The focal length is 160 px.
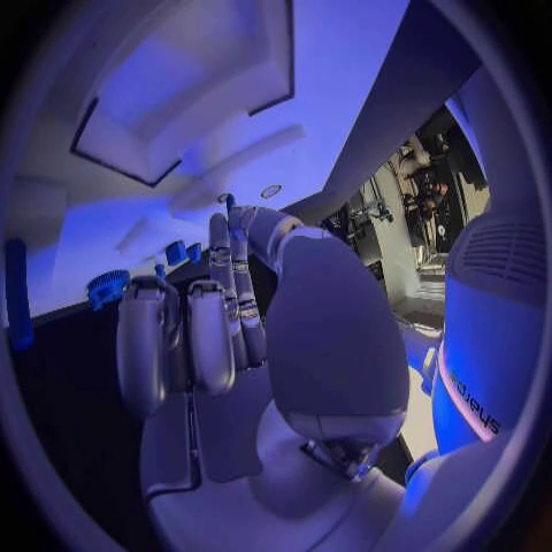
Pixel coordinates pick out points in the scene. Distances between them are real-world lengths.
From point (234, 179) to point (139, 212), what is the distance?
2.99 inches

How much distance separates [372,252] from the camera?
4.307 ft

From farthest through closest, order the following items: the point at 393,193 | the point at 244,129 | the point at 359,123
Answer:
the point at 393,193 > the point at 359,123 > the point at 244,129

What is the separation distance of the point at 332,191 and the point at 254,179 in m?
0.22

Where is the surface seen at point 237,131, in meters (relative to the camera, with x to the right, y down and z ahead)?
(-0.020, -0.064, 0.071)

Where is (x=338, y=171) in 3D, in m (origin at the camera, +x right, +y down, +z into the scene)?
(0.096, -0.119, 0.193)

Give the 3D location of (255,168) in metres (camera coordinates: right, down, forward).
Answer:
(-0.013, -0.067, 0.110)

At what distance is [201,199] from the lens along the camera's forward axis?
11.5cm

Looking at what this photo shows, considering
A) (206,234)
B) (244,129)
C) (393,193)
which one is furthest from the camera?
(393,193)

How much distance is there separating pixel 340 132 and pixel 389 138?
100 mm

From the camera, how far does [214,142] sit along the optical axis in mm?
71

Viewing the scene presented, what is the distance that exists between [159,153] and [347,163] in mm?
215

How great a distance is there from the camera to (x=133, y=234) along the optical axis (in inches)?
4.02

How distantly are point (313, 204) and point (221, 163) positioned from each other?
26.9cm

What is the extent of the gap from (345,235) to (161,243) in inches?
26.02

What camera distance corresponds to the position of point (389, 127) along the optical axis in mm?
109

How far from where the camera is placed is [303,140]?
0.10m

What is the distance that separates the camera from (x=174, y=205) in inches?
4.07

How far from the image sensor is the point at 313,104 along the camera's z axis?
0.07 meters

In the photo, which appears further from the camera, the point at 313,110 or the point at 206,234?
the point at 206,234

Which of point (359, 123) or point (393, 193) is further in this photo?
point (393, 193)

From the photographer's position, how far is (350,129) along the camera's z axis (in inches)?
4.09

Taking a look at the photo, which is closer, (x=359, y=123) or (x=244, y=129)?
(x=244, y=129)
